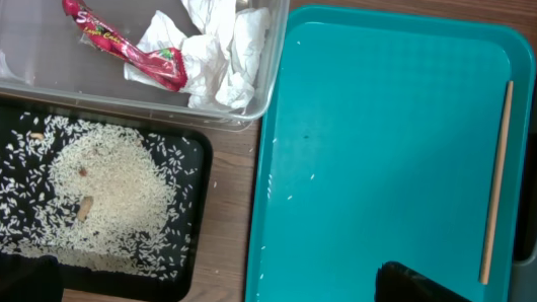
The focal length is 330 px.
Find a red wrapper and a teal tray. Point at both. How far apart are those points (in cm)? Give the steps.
Red wrapper: at (160, 64), depth ≈ 34.0 cm
Teal tray: at (380, 122), depth ≈ 38.4 cm
Offset in the image plane ≈ 25.5 cm
Depth offset = 38.4 - 34.0 = 4.4 cm
Total distance = √(offset in the image plane² + depth offset²) = √(25.5² + 4.4²) = 25.9 cm
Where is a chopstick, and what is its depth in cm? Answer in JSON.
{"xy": [500, 158], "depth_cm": 38.5}
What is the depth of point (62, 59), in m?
0.374
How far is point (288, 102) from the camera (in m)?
0.381
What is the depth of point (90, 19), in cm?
32.1
